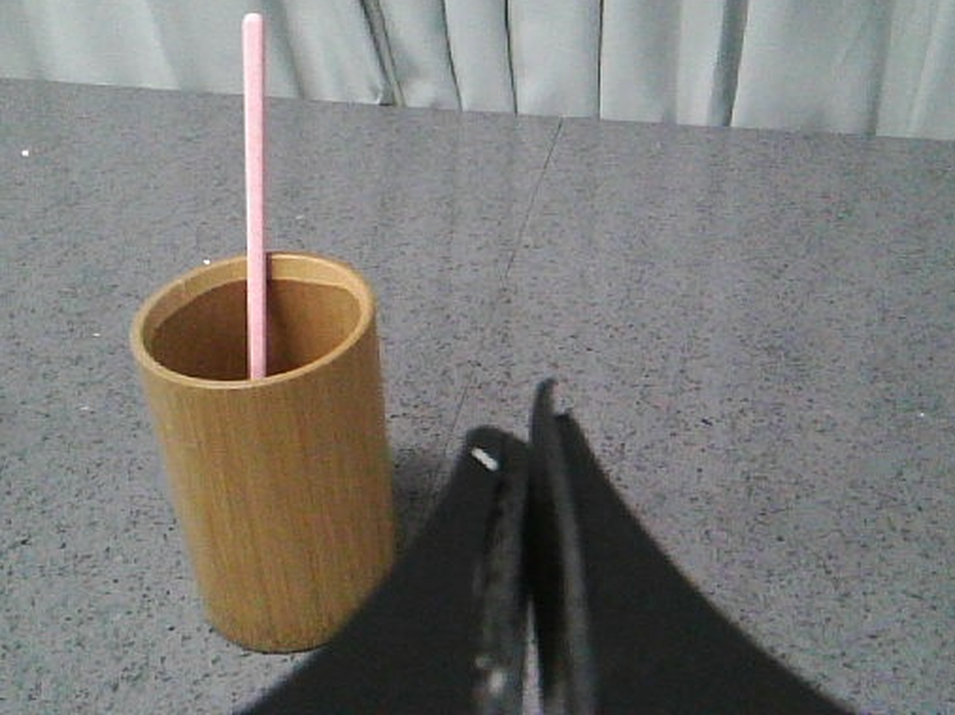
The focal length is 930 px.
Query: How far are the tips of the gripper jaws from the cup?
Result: 210 mm
